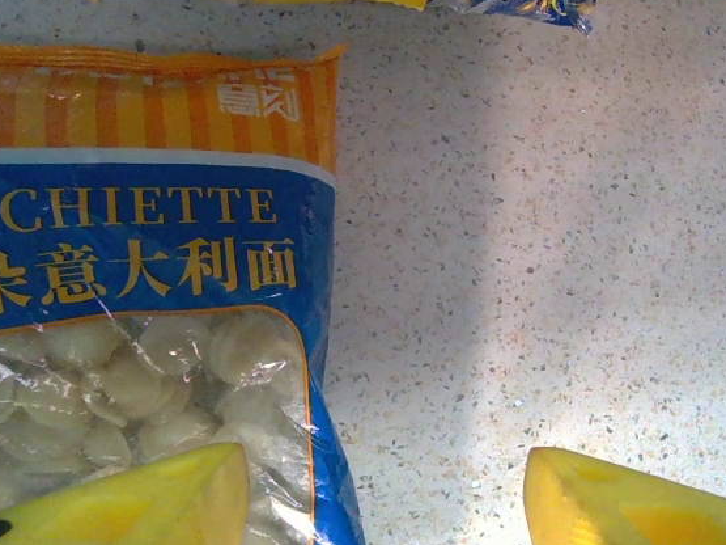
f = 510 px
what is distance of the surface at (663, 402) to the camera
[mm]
Roughly 251 millimeters from the viewpoint.
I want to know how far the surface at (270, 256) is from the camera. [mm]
Maybe 153 millimeters.
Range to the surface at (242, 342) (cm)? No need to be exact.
Estimated at 15 centimeters.
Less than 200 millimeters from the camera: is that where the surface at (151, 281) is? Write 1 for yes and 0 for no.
1
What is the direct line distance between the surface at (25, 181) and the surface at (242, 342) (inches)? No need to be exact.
Around 3 inches.
